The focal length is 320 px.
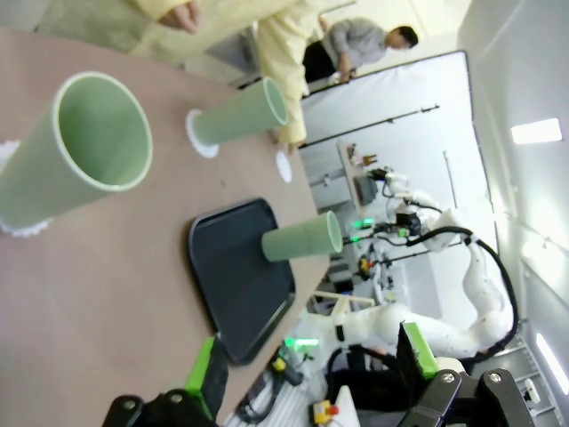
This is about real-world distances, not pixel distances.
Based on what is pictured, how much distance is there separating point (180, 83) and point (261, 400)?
80.3cm

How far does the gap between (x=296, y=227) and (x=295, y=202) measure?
1.066 ft

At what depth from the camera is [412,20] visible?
10.643 ft

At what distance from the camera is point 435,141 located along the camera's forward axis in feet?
8.59

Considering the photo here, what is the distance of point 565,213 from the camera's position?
2132 millimetres

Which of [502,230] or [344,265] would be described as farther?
[502,230]

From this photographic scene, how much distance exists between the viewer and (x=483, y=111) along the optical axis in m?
3.35

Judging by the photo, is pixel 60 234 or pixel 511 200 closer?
pixel 60 234

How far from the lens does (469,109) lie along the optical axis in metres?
2.47

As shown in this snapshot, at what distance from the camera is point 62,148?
0.496ft

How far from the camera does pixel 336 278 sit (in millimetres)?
2539

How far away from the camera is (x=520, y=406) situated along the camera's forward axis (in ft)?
0.21

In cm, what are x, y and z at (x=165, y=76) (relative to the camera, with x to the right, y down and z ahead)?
(-21.3, -25.4, 51.4)

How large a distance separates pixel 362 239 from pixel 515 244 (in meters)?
2.68

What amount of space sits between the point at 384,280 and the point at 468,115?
166.1cm

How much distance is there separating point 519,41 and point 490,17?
501 mm

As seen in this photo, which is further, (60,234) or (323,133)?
(323,133)

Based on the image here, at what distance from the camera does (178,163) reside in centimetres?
50.3

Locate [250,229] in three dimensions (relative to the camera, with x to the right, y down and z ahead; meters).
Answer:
(-0.073, 0.021, 0.674)

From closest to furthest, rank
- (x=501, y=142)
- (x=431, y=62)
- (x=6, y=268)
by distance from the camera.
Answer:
(x=6, y=268)
(x=431, y=62)
(x=501, y=142)

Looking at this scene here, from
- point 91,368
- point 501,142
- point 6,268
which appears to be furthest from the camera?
point 501,142

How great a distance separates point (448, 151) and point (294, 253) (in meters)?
2.52

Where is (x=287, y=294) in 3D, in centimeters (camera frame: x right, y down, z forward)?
(0.6, 18.1, 76.0)
